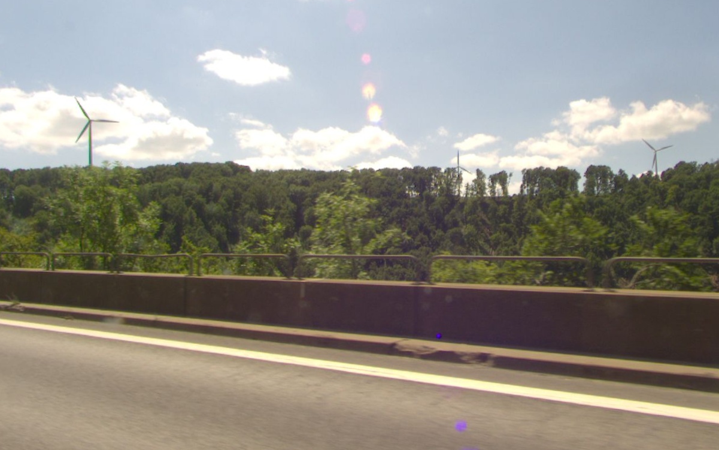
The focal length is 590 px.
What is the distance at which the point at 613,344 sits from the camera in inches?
261

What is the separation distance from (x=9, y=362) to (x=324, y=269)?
9.24 metres

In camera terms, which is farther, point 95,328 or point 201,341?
point 95,328

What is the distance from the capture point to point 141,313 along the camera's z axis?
453 inches

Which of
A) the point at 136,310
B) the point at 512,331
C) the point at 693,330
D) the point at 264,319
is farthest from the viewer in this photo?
the point at 136,310

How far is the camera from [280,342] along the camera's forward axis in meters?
8.80

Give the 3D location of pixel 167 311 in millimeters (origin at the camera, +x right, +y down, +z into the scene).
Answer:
(-3608, 1582, 11464)

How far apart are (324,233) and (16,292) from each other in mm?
7444

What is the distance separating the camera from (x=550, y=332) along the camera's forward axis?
23.3ft

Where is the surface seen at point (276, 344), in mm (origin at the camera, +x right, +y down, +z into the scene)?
(-1181, 1666, 8627)

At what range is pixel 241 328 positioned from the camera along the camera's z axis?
30.8 ft

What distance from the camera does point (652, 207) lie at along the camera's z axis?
13.7 meters

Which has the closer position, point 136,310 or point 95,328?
point 95,328

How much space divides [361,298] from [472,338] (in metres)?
1.87

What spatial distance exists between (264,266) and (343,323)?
43.9ft

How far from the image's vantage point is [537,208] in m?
14.5

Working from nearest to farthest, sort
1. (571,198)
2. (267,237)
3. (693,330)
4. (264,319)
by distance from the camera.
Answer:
(693,330)
(264,319)
(571,198)
(267,237)

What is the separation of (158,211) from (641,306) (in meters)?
20.0

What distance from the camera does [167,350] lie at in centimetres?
844

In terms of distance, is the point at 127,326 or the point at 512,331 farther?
the point at 127,326

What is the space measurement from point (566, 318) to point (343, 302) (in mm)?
3423

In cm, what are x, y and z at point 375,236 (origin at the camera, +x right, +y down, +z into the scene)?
(45, 29, 1555)

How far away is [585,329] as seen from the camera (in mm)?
6824
